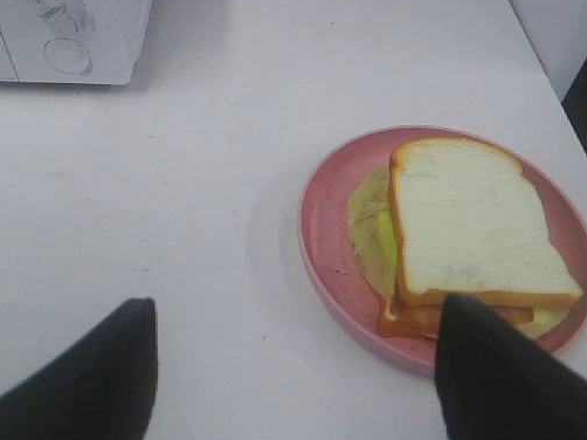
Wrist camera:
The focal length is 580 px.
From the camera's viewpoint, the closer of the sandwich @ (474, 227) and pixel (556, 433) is pixel (556, 433).
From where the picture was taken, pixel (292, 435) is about 13.8 inches away.
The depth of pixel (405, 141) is 18.6 inches.
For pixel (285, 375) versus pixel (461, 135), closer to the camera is pixel (285, 375).
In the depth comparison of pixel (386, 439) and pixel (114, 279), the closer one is pixel (386, 439).
